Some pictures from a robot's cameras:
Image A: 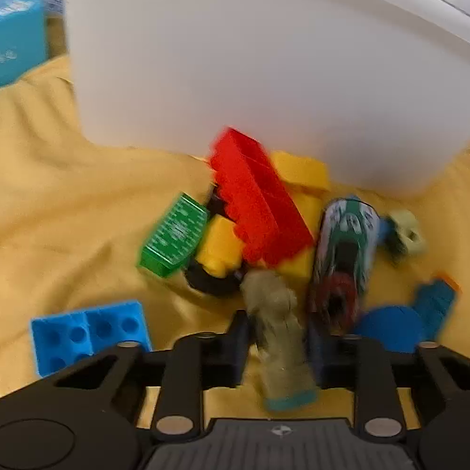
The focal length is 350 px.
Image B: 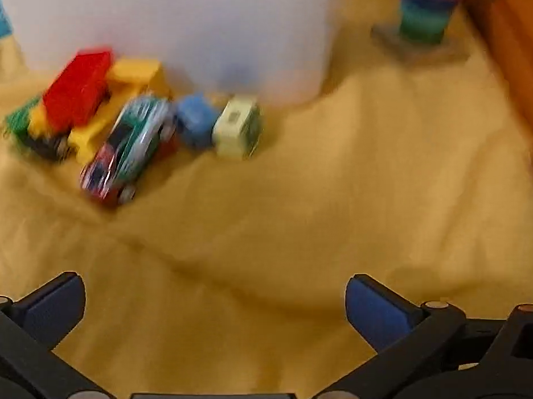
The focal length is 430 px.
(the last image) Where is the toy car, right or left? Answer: left
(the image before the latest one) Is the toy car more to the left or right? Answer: right
